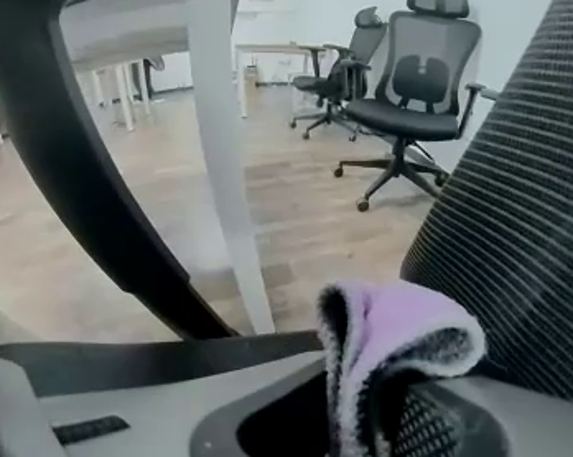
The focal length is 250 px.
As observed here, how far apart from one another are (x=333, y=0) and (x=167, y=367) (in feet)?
11.415

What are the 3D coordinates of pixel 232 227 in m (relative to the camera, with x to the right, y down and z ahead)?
(-0.089, -0.001, 0.431)

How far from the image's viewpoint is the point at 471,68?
93.2cm

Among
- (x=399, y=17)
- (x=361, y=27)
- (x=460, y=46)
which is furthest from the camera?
(x=361, y=27)

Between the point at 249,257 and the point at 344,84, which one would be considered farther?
the point at 344,84

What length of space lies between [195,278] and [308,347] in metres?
0.786

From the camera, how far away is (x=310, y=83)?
1.875 metres

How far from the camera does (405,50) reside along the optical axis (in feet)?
3.576

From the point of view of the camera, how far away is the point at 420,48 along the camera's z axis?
1.040 metres

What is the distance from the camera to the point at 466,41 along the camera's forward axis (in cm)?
88.2

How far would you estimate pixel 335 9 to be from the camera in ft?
7.526

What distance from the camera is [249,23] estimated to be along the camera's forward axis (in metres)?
3.928

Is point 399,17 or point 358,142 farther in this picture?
point 358,142

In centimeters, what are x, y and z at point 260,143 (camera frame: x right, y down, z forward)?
(-21.0, -64.4, 192.0)

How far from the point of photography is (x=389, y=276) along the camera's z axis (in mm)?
815

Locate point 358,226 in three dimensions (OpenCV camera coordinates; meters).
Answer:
(0.307, -0.011, 1.055)

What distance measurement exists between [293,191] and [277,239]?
0.383m

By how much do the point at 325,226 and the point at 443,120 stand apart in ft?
2.319

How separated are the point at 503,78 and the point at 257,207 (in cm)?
133.5

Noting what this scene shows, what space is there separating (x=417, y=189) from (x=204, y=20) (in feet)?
4.379

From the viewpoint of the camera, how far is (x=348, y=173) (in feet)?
4.820

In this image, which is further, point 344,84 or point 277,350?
point 344,84

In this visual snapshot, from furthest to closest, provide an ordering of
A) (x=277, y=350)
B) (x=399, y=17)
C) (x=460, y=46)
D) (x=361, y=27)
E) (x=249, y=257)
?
(x=361, y=27)
(x=399, y=17)
(x=460, y=46)
(x=249, y=257)
(x=277, y=350)
